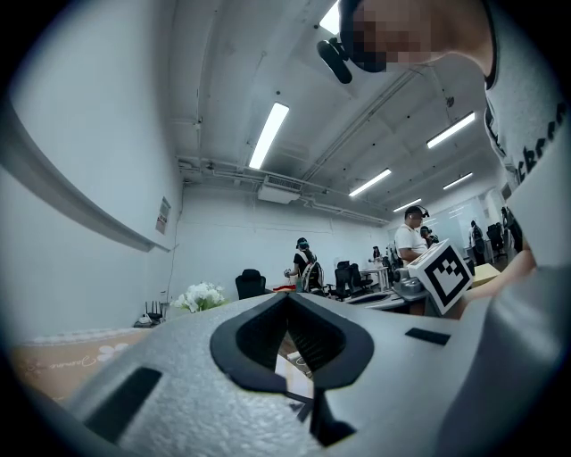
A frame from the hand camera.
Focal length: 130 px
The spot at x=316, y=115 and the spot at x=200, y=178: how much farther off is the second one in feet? It's 2.4ft farther away.
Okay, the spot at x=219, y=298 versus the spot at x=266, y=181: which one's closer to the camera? The spot at x=219, y=298 is in front.
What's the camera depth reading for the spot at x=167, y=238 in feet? It's 6.6ft away.
